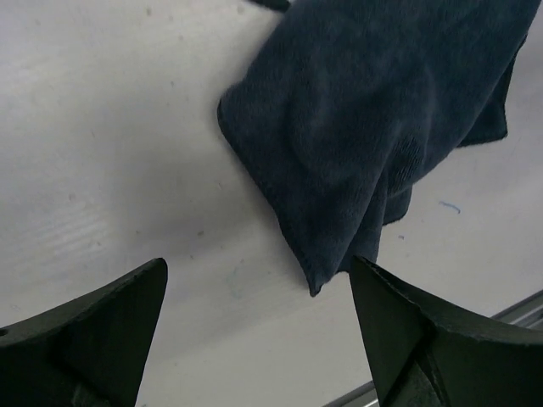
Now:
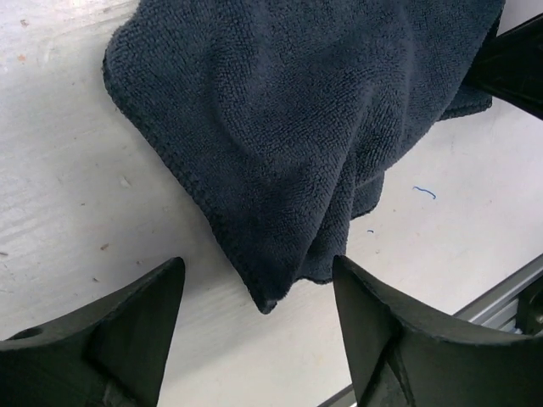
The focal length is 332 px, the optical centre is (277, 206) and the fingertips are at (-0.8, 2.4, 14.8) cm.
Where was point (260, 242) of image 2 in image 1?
[314, 236]
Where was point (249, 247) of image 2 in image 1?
[305, 240]
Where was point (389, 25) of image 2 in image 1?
[415, 78]
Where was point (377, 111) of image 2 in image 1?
[404, 141]
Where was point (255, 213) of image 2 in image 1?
[312, 213]
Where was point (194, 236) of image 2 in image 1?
[264, 229]
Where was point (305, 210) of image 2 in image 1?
[349, 212]
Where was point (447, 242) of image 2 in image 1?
[472, 252]
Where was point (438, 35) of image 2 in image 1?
[456, 84]
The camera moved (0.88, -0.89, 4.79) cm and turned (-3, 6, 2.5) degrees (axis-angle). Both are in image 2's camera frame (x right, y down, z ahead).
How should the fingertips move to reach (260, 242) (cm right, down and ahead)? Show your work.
Match in image 1: (314, 236)
Lens distortion: small
Corrected for the turn = (314, 236) rotated by (3, -6, -2.5) degrees = (280, 218)
Parallax in y = 218 - 242 = -24 px
Pixels from centre = 218 - 206 = 12 px
Depth = (focal length * move down - pixels from centre * move ahead) / parallax = (332 * (-0.89) - 12 * 4.79) / (-24) = (-295.48 - 57.48) / (-24) = -352.96 / (-24) = 14.7 cm
Right of the camera = (x - centre x) * depth / focal length = (260 - 277) * 14.7 / 332 = -0.8 cm
Down from the camera = (y - centre y) * depth / focal length = (242 - 206) * 14.7 / 332 = 1.6 cm
Offset = (right, down, depth) - fingertips = (-0.8, 1.6, 14.7) - (-0.8, 2.4, 14.8) = (0.0, -0.8, -0.1) cm
Would closing now pinch that exact spot? maybe
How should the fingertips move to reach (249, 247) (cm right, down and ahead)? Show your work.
Match in image 1: (305, 240)
Lens distortion: small
Corrected for the turn = (305, 240) rotated by (3, -6, -2.5) degrees = (271, 222)
Parallax in y = 222 - 247 = -25 px
Pixels from centre = 222 - 206 = 16 px
Depth = (focal length * move down - pixels from centre * move ahead) / parallax = (332 * (-0.89) - 16 * 4.79) / (-25) = (-295.48 - 76.64) / (-25) = -372.12 / (-25) = 14.9 cm
Right of the camera = (x - centre x) * depth / focal length = (249 - 277) * 14.9 / 332 = -1.3 cm
Down from the camera = (y - centre y) * depth / focal length = (247 - 206) * 14.9 / 332 = 1.8 cm
Offset = (right, down, depth) - fingertips = (-1.3, 1.8, 14.9) - (-0.8, 2.4, 14.8) = (-0.5, -0.6, 0.1) cm
Would closing now pinch that exact spot? yes
